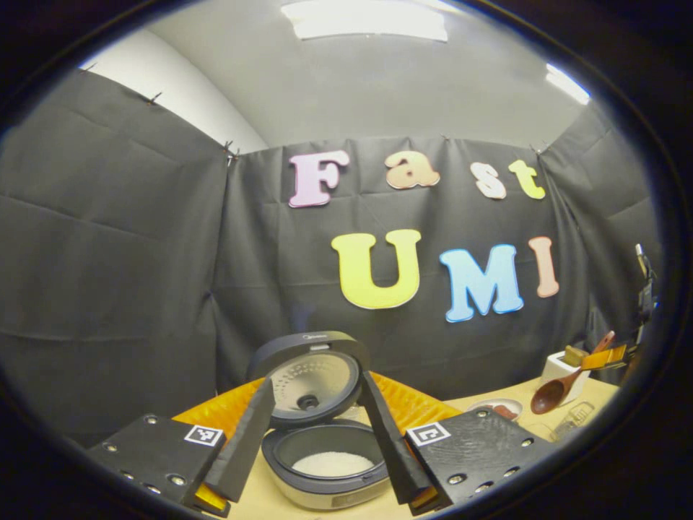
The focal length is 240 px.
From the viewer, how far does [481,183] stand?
0.951 metres

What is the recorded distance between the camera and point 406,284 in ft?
2.819

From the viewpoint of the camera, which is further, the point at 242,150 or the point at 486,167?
the point at 242,150

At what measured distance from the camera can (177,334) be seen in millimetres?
668

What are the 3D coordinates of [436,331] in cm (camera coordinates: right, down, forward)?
(34.8, 30.4, 79.1)

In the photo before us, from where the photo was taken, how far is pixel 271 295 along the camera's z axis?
911mm

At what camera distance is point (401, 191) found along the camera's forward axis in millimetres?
995

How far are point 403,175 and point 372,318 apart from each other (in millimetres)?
756

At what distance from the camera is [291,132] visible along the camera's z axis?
2.428 metres

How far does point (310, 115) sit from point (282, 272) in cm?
230.5

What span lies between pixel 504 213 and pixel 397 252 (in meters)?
0.601

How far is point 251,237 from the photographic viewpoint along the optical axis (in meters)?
1.011

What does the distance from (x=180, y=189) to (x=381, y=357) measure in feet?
3.831

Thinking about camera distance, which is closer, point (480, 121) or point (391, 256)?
point (391, 256)

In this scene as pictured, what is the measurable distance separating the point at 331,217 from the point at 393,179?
14.43 inches

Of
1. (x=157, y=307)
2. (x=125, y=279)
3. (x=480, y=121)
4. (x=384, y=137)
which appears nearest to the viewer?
(x=125, y=279)

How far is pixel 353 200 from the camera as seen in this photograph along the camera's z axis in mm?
1010

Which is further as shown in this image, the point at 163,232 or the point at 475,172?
the point at 475,172

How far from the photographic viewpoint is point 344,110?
2.084 metres

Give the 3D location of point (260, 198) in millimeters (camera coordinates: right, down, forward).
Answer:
(-424, -353, 1065)

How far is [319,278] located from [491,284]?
28.36 inches

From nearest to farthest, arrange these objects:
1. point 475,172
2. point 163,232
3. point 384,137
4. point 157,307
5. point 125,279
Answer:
1. point 125,279
2. point 157,307
3. point 163,232
4. point 475,172
5. point 384,137

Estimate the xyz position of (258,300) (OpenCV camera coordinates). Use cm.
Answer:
(-37.1, 19.8, 90.9)
